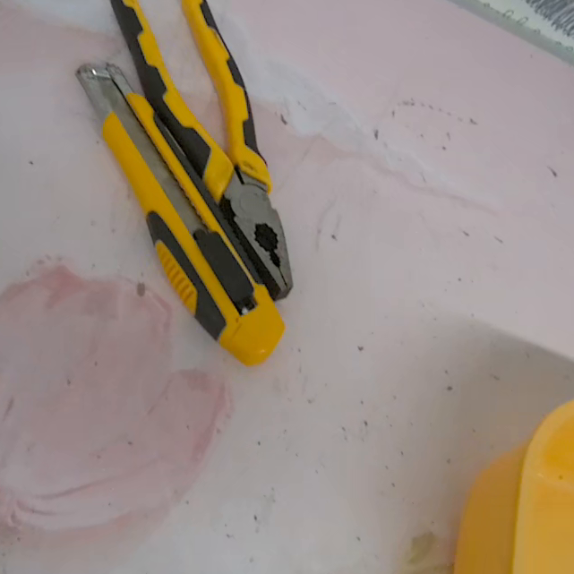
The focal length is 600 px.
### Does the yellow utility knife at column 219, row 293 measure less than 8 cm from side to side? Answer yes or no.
Yes

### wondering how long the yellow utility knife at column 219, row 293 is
Around 15.8 cm

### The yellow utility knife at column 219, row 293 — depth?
Around 26.4 cm

